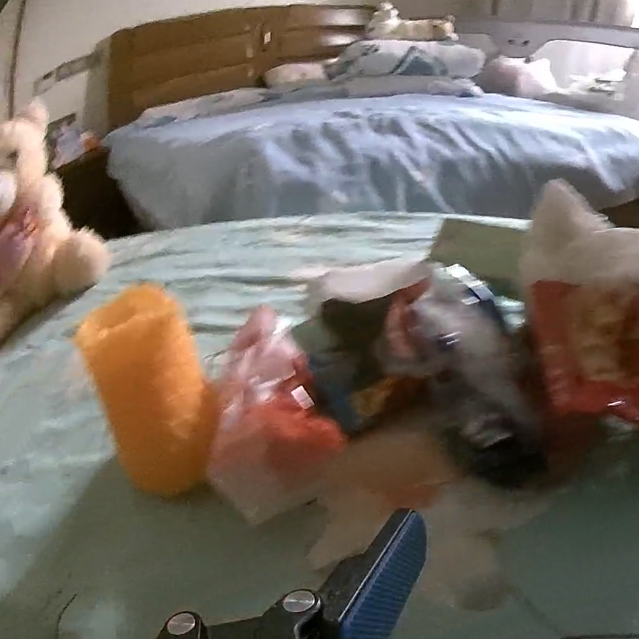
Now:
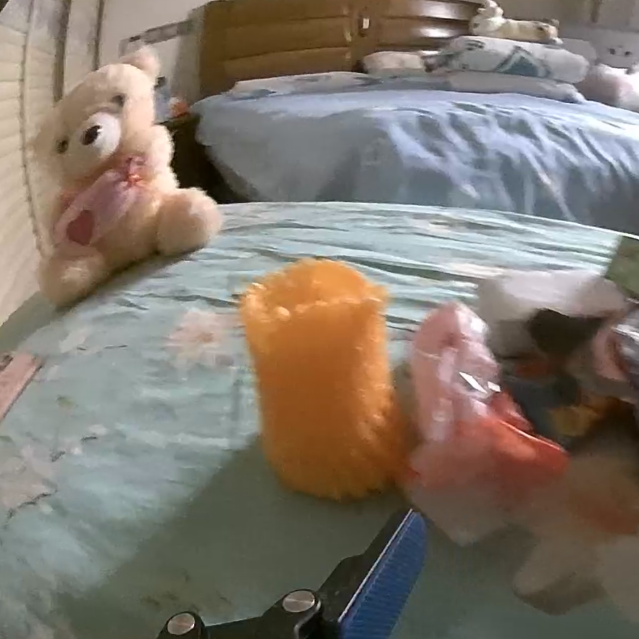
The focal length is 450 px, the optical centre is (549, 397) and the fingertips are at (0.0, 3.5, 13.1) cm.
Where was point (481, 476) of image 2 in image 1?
[262, 460]
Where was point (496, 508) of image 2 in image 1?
[278, 488]
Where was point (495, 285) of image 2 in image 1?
[320, 284]
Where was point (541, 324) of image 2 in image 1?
[332, 313]
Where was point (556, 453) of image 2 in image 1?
[331, 432]
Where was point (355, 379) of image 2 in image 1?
[161, 386]
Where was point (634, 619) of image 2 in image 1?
[424, 591]
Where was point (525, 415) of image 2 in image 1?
[316, 400]
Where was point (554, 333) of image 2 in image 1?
[348, 320]
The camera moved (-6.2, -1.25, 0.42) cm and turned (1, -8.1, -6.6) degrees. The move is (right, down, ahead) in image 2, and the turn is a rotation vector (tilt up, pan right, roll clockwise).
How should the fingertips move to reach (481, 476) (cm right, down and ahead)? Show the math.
Same point in image 1: (262, 460)
Lens distortion: too large to triangulate
Depth by eye ≈ 14.3 cm
Right of the camera = (x − centre x) × depth / focal length = (481 − 549) × 14.3 / 450 = -2.2 cm
Down from the camera = (y − centre y) × depth / focal length = (476 − 397) × 14.3 / 450 = 2.5 cm
Offset = (right, down, depth) − fingertips = (-2.2, 2.5, 14.3) − (0.0, 3.5, 13.1) = (-2.2, -1.0, 1.2) cm
Would closing now pinch that exact spot? maybe
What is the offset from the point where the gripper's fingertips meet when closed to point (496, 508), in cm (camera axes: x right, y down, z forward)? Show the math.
Same point in image 1: (278, 488)
Lens distortion: too large to triangulate
Depth by eye ≈ 14.8 cm
Right of the camera = (x − centre x) × depth / focal length = (496 − 549) × 14.8 / 450 = -1.7 cm
Down from the camera = (y − centre y) × depth / focal length = (508 − 397) × 14.8 / 450 = 3.7 cm
Offset = (right, down, depth) − fingertips = (-1.7, 3.7, 14.8) − (0.0, 3.5, 13.1) = (-1.7, 0.2, 1.7) cm
Would closing now pinch that exact spot? no
